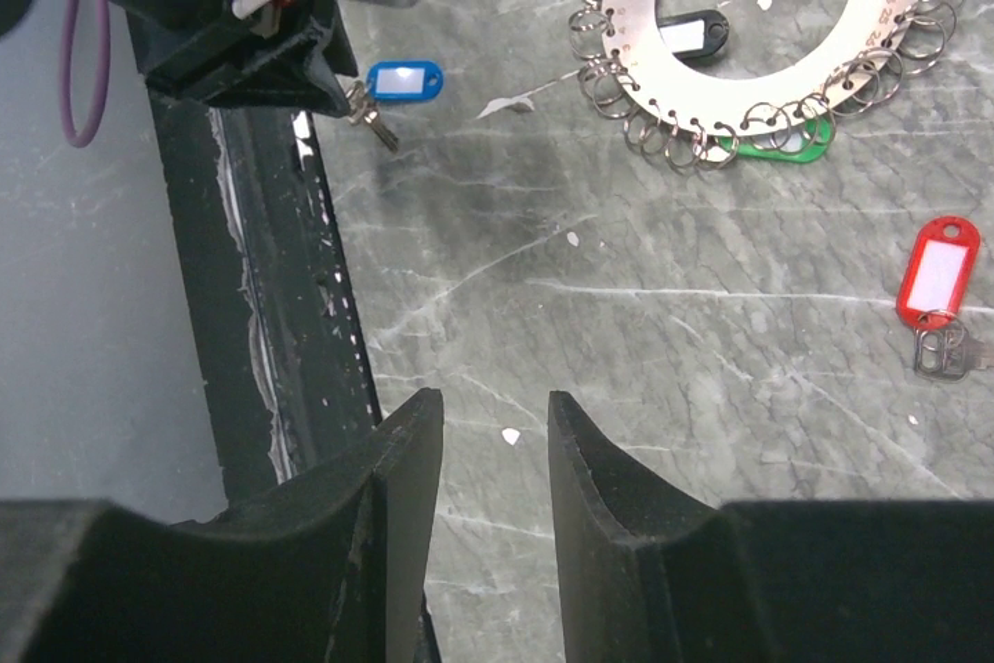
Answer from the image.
From the camera's view, can you rule out the green key at (x=779, y=142) being to the left of the red key at (x=938, y=270)?

No

Between the red key at (x=938, y=270) and the image centre, which has the smaller pixel x-coordinate, the object or the centre?

The centre

